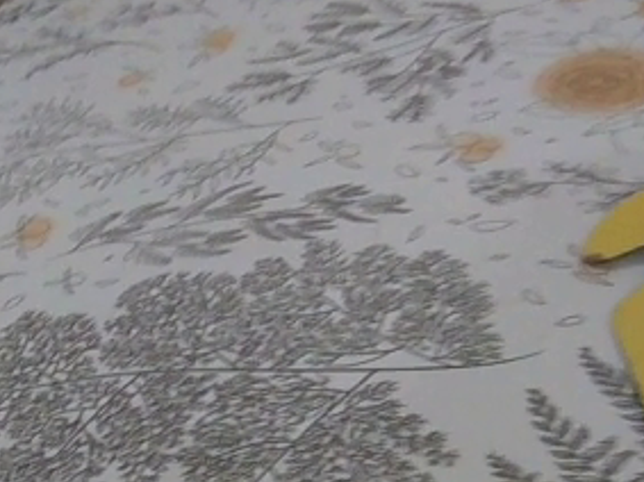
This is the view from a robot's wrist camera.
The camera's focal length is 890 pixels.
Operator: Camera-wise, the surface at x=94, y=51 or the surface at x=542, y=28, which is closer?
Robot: the surface at x=542, y=28
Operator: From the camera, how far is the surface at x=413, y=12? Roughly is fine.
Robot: 15 inches
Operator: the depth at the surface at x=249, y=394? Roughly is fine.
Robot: 9 inches
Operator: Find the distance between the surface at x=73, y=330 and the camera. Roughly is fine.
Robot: 10 inches
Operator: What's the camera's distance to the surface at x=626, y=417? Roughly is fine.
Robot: 8 inches
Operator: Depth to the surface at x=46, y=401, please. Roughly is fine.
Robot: 9 inches
